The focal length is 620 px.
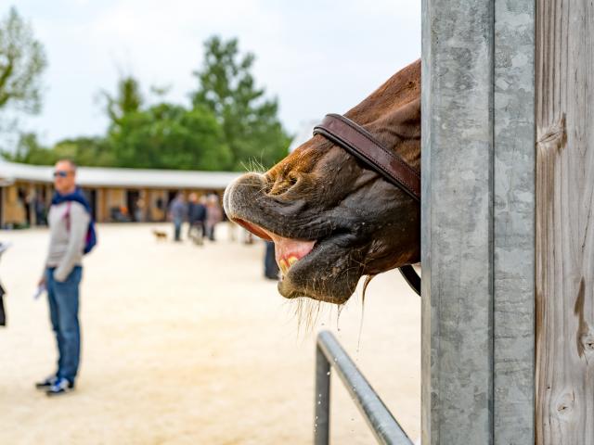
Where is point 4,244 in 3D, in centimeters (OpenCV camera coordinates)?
(-211, 16, 443)

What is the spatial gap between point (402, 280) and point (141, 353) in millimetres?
6741

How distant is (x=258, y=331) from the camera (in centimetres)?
689

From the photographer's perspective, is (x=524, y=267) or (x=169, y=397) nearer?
(x=524, y=267)

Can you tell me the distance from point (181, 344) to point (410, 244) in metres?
5.34

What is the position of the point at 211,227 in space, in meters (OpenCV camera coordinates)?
(-3.11, 0.18, 22.27)

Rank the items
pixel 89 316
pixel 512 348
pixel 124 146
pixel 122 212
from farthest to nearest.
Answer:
pixel 124 146 > pixel 122 212 > pixel 89 316 > pixel 512 348

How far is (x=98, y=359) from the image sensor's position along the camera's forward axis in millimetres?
5730

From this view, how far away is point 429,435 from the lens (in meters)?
1.06

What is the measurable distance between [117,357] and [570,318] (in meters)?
5.32

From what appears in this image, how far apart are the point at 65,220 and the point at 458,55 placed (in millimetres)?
4279

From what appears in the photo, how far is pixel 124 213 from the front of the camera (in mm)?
37344

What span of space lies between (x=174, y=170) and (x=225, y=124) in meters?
8.35

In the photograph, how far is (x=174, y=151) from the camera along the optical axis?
47.3 m

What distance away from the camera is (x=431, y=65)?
1.06m

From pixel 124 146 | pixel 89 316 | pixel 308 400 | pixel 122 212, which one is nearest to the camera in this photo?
pixel 308 400

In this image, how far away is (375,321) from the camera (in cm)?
738

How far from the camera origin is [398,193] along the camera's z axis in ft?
4.07

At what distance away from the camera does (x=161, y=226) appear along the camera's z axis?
3347cm

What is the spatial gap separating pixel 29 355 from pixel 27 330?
1.23m

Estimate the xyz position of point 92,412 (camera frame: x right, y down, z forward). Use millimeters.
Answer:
(-1419, 1316, 4266)

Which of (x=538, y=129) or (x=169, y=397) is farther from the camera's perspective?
(x=169, y=397)

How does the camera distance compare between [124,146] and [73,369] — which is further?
[124,146]
